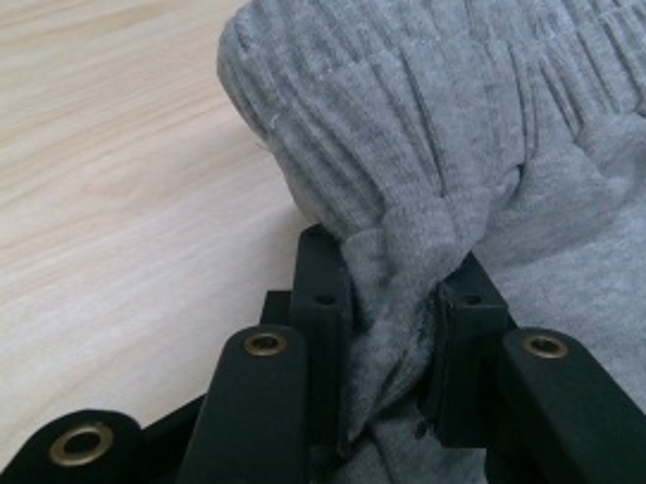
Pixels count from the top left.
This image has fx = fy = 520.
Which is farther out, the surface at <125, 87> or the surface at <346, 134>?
The more distant is the surface at <125, 87>.
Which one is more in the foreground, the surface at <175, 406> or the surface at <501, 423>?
Closer: the surface at <501, 423>
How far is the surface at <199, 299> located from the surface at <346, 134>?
Roughly 7.0 centimeters in a straight line.
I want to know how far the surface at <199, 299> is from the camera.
Depth: 14.3 centimeters.
